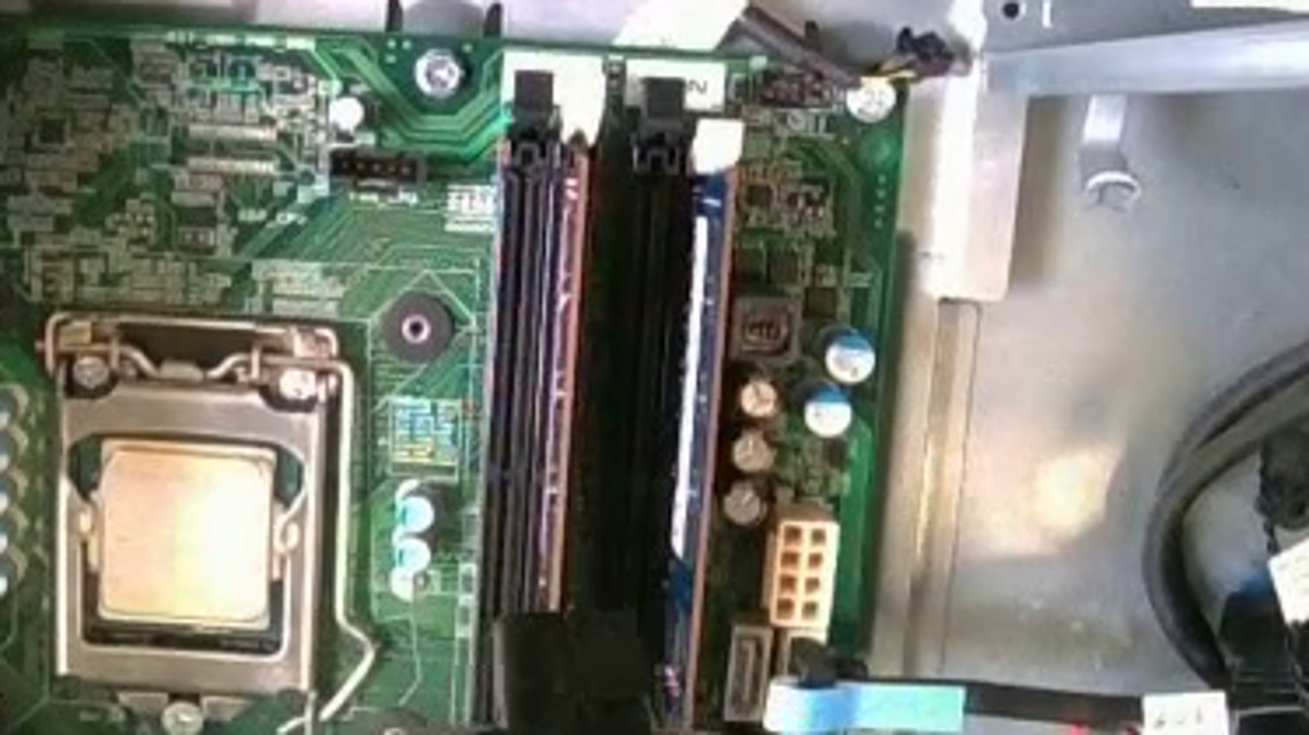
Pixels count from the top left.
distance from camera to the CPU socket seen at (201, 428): 23.6 centimeters.
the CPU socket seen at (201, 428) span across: 4.9 centimeters.
